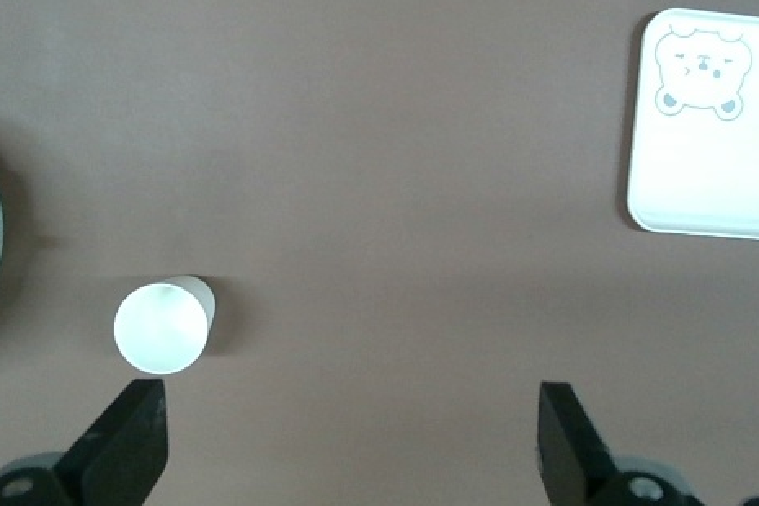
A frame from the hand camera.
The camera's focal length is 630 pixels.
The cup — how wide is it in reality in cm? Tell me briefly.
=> Somewhere near 8.1 centimetres.
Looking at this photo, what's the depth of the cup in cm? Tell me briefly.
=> 52.4 centimetres or so.
